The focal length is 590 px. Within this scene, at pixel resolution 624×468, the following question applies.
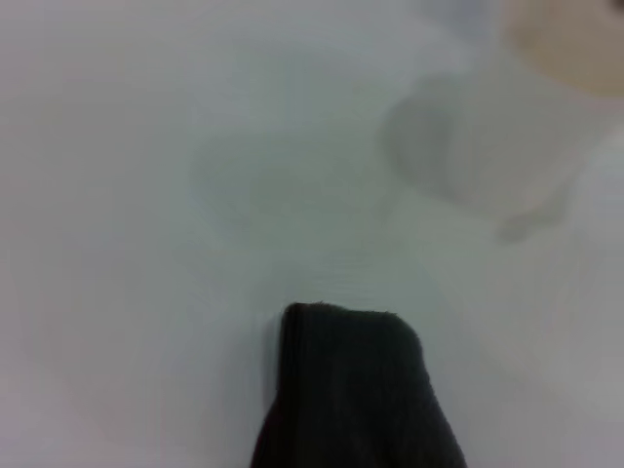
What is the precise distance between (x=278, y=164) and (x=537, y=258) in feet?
0.419

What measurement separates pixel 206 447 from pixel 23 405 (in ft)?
0.210

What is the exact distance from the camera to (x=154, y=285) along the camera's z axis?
9.34 inches

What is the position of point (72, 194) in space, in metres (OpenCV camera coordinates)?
(-0.099, -0.018, 0.254)

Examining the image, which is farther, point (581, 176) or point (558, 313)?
point (581, 176)

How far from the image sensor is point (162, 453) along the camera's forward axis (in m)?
0.204

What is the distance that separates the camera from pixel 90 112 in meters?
0.279

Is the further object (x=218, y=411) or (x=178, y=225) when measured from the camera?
(x=178, y=225)

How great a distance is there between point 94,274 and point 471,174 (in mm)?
182

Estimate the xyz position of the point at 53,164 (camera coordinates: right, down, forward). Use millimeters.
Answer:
(-110, -31, 260)

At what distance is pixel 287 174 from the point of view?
278mm

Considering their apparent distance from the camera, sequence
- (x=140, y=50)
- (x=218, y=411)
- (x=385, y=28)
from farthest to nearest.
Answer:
1. (x=385, y=28)
2. (x=140, y=50)
3. (x=218, y=411)

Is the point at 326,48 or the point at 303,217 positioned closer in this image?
the point at 303,217

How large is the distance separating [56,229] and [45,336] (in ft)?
0.154

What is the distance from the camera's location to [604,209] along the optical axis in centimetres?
29.8

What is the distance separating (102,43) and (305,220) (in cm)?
14.3

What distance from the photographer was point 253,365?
226 millimetres

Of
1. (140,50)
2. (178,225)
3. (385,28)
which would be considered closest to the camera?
(178,225)

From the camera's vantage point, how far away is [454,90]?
0.328 m

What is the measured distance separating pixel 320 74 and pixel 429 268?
0.125 m

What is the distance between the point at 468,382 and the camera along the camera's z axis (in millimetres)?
236

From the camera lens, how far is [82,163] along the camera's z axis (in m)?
0.263

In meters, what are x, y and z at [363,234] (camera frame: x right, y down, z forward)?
(0.026, -0.001, 0.266)
